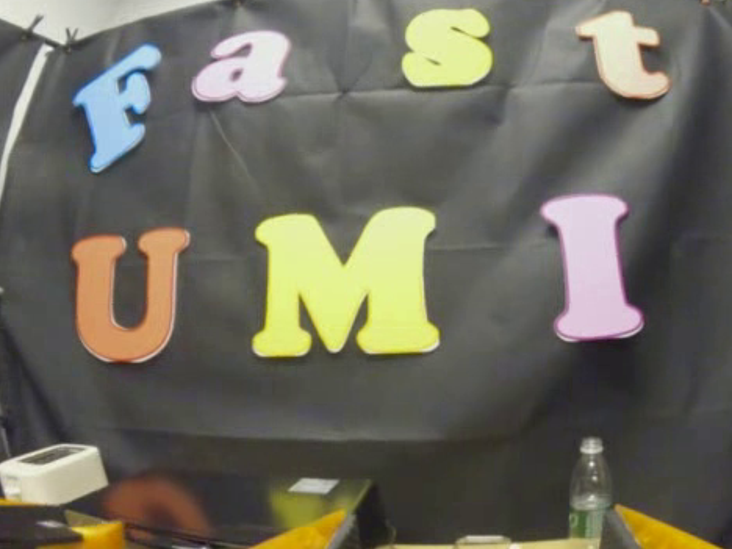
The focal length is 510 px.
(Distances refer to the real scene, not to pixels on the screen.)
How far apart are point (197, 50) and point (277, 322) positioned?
0.890 meters

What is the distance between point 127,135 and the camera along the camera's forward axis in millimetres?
1174

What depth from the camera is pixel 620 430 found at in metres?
0.771

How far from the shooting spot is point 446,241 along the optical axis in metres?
0.976

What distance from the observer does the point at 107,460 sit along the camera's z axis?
94.1 cm

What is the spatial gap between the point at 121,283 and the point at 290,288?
0.421 metres

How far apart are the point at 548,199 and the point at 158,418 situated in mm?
939

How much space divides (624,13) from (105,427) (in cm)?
165.3

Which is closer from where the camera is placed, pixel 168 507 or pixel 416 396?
pixel 168 507

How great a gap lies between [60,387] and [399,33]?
1242mm

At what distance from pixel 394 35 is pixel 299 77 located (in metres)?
0.258

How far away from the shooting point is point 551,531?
756 millimetres

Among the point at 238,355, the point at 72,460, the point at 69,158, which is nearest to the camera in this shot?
the point at 72,460

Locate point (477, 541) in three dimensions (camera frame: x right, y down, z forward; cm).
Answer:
(12.6, 37.8, 53.5)

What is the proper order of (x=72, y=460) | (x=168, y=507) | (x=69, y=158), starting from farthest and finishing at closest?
1. (x=69, y=158)
2. (x=72, y=460)
3. (x=168, y=507)

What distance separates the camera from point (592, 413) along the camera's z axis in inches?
31.22

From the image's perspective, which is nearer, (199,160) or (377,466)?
(377,466)

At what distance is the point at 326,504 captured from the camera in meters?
0.494

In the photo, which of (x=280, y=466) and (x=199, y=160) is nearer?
(x=280, y=466)

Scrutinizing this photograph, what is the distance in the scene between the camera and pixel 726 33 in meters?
0.878

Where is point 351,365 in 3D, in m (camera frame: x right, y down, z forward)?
(-0.031, 0.189, 0.924)

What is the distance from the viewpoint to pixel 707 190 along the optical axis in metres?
0.830

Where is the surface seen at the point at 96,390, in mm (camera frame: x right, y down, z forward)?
(-627, 267, 996)
